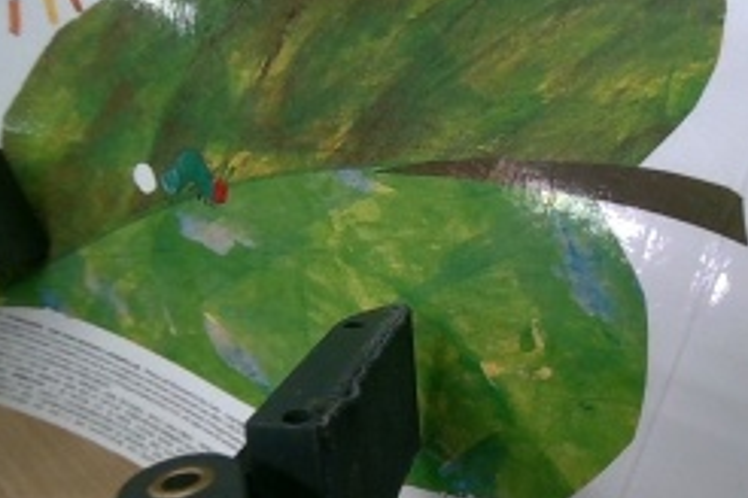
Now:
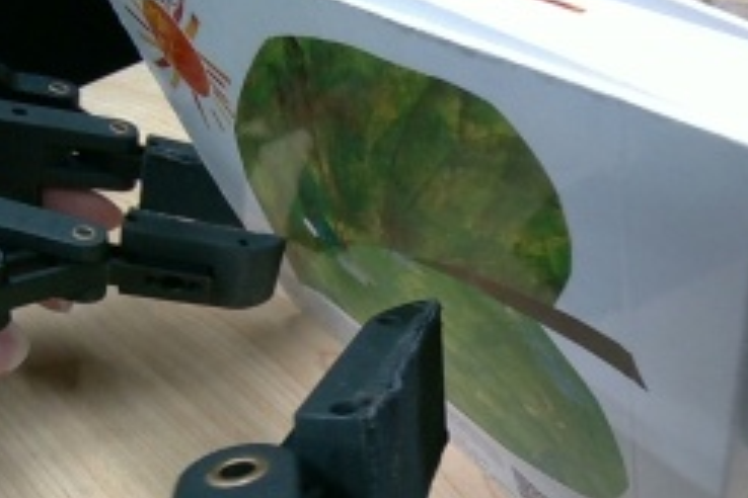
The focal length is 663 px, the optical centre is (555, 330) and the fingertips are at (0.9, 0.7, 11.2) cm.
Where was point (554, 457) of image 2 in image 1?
[496, 445]
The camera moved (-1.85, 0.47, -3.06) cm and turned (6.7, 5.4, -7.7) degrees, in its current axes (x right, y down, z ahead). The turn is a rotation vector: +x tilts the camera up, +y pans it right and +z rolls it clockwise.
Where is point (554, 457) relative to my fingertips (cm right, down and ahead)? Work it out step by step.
Match in image 1: (496, 445)
Lens distortion: small
With the camera's turn undone = (496, 445) rotated by (-6.7, -5.4, 7.7) degrees = (409, 515)
Parallax in x = 409 − 554 = -145 px
Pixels from centre = 409 − 555 = -146 px
Depth = (focal length × move right − pixels from centre × move ahead) / parallax = (663 × (-1.85) − (-146) × (-3.06)) / (-145) = (-1226.55 − 446.76) / (-145) = -1673.31 / (-145) = 11.5 cm
Right of the camera = (x − centre x) × depth / focal length = (554 − 555) × 11.5 / 663 = 0.0 cm
Down from the camera = (y − centre y) × depth / focal length = (457 − 330) × 11.5 / 663 = 2.2 cm
From the fingertips = (right, down, depth) − fingertips = (0.0, 2.2, 11.5) − (0.9, 0.7, 11.2) = (-0.9, 1.5, 0.3) cm
Is that point where the fingertips would close? maybe
